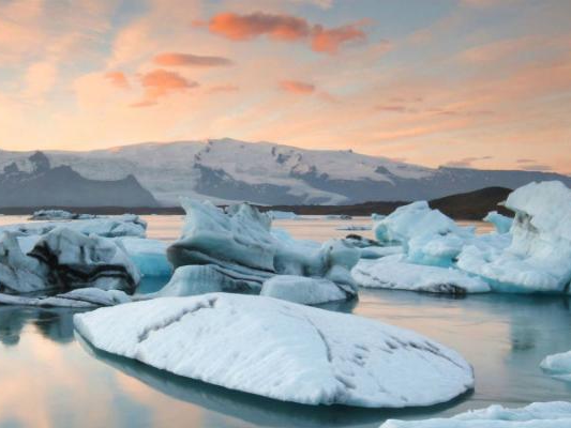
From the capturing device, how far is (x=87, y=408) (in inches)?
242

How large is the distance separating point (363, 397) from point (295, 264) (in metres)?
9.05

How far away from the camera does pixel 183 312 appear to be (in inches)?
311

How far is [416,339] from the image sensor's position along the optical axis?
769cm

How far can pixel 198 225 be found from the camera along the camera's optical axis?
48.2ft

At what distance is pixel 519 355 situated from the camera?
8.83 m

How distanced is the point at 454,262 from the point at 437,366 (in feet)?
49.9

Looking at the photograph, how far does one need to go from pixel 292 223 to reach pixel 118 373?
6986cm

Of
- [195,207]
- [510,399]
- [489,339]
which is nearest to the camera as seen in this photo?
[510,399]

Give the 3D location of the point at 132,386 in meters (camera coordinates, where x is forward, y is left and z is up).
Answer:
(6.88, 1.53, -1.73)

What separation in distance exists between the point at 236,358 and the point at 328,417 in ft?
4.40

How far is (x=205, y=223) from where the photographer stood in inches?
580

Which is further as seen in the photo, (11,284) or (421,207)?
(421,207)

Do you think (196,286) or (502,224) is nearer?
(196,286)

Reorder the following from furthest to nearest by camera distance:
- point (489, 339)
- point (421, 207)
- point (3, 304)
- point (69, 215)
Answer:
point (69, 215)
point (421, 207)
point (3, 304)
point (489, 339)

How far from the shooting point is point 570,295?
15.6 m

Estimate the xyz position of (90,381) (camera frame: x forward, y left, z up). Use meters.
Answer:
(7.09, 2.01, -1.73)

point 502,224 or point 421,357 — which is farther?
point 502,224

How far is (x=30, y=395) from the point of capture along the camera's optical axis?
657cm

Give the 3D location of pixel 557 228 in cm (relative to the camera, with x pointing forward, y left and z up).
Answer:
(1565, -611, -33)

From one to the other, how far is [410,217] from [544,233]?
9.96 m

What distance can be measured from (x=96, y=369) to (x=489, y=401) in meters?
4.14

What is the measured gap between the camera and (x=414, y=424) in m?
3.98
